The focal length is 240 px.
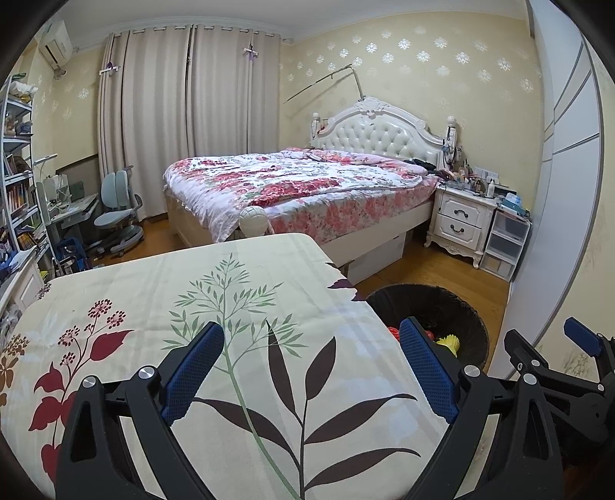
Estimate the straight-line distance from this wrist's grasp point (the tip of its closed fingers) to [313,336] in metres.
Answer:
0.16

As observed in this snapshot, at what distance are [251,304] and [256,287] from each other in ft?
0.13

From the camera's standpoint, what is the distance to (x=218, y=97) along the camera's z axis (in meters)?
2.34

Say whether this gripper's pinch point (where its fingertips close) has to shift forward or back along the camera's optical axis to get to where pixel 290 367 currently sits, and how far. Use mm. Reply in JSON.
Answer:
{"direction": "forward", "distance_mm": 109}

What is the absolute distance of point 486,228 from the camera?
144.1cm

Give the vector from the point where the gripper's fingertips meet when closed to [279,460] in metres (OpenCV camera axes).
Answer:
(-0.025, 0.139, 0.016)

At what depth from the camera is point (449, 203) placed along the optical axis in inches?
63.46

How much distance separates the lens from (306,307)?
13.05 inches

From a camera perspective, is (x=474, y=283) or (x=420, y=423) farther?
(x=474, y=283)

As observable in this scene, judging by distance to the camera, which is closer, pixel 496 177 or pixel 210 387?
pixel 210 387

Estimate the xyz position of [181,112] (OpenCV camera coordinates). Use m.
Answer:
(-1.535, -1.758, 2.122)

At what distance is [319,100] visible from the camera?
2707mm

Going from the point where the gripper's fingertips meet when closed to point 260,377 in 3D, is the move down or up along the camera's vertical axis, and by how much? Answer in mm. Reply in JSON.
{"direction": "down", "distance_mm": 92}

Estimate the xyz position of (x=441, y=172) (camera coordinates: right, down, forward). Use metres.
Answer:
(1.181, -0.762, 1.761)

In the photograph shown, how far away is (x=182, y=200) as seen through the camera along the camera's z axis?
45.58 inches

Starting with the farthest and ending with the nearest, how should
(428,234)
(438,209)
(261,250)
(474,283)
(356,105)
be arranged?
(356,105), (428,234), (438,209), (474,283), (261,250)

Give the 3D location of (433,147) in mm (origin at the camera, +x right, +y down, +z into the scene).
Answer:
(1192, -1069, 1853)

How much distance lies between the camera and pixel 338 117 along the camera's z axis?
2535 millimetres

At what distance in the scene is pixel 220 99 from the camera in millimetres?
2369

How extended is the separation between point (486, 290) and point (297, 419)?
5.725 ft

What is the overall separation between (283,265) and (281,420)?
0.933ft

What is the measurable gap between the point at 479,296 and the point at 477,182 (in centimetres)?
100.6

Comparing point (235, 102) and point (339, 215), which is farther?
point (235, 102)

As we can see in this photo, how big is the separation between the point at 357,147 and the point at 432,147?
895 mm

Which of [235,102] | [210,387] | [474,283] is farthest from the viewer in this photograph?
[235,102]

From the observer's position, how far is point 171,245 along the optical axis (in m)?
1.94

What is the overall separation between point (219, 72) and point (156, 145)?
1.24 metres
